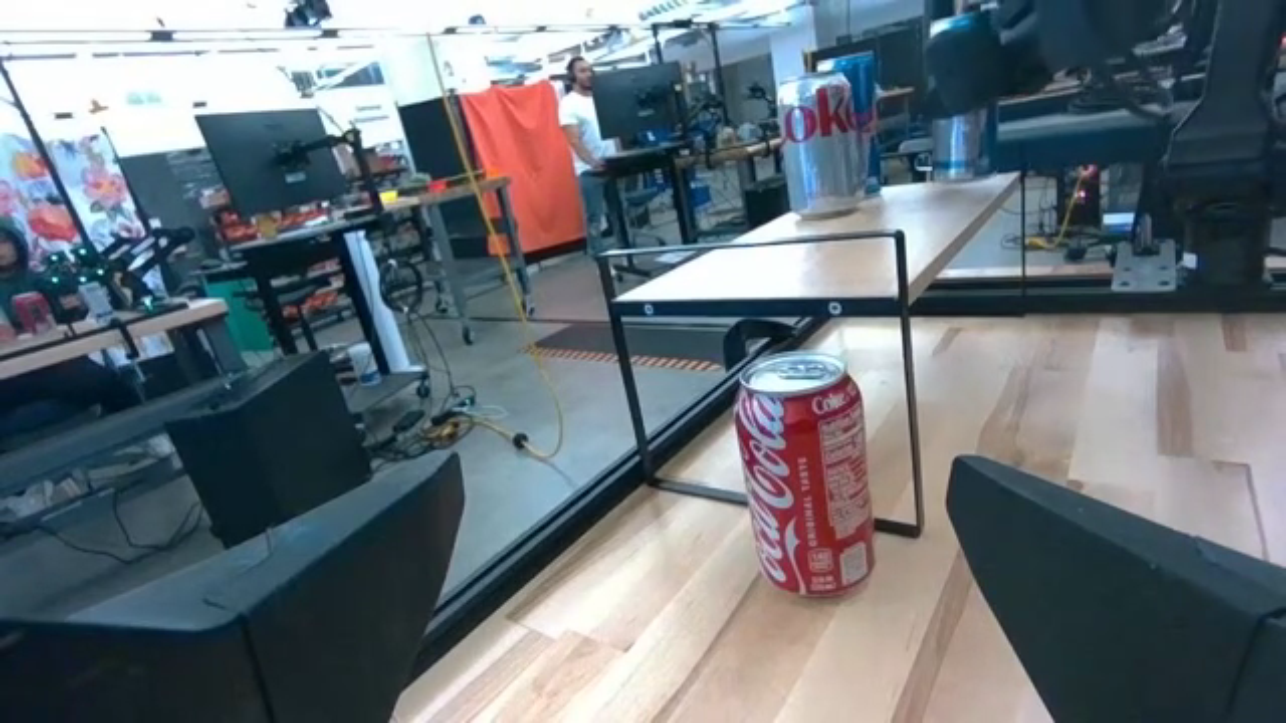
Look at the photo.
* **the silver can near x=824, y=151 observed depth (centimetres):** 57.2
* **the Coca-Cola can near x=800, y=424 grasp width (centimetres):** 6.0
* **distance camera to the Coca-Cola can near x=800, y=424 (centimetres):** 30.9
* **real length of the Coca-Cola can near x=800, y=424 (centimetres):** 12.6
